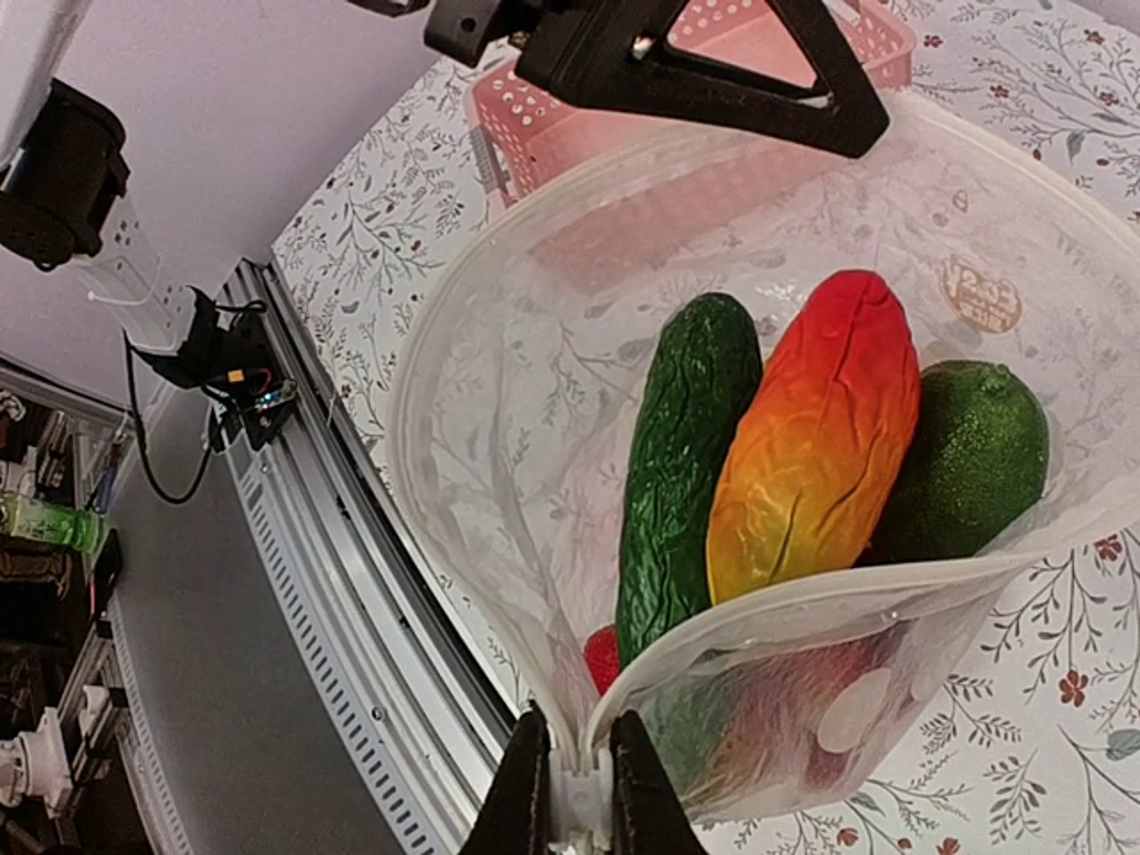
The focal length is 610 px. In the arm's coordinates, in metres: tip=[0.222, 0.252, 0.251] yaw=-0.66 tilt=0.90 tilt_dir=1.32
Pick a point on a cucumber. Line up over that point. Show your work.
Cucumber: pixel (667, 583)
Spot straight below the gripper: (580, 735)
Error right in the image ≈ -0.002 m
Error up in the image ≈ 0.030 m
Image right, in the arm's axes = (cos(yaw), sin(yaw)) = (cos(-0.66), sin(-0.66)) = (0.790, -0.613)
Image up, in the arm's axes = (-sin(yaw), cos(yaw)) = (0.613, 0.790)
Move = error right * image right + error up * image up = -0.002 * (0.790, -0.613) + 0.030 * (0.613, 0.790) = (0.017, 0.025) m
New position = tip + move = (0.222, 0.252) + (0.017, 0.025) = (0.239, 0.277) m
Length of the move = sqrt(0.017^2 + 0.025^2) = 0.030 m
Already lined up (within 0.02 m)? 0.030 >= 0.02, so no
